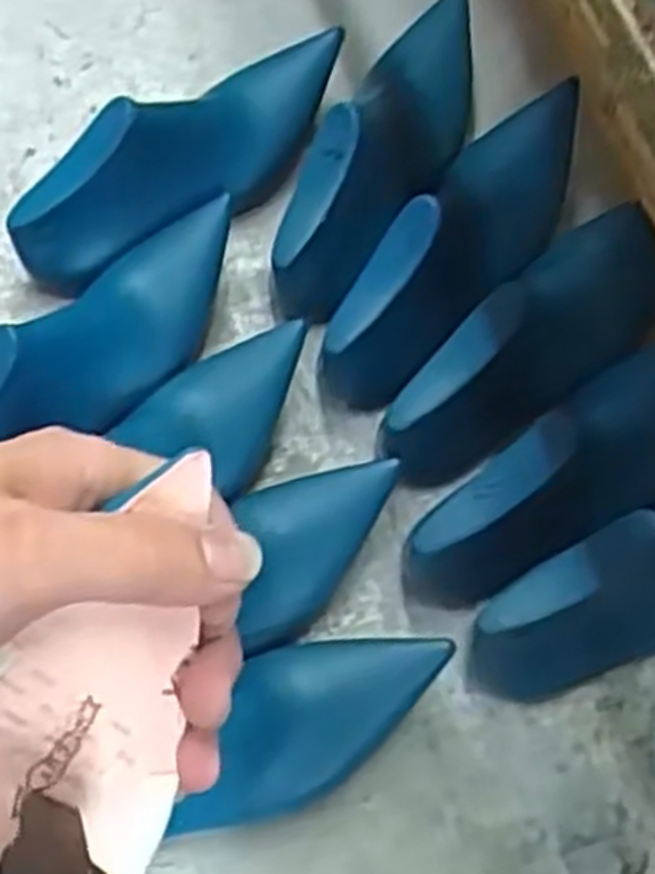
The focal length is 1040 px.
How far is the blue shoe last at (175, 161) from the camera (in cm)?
67.4
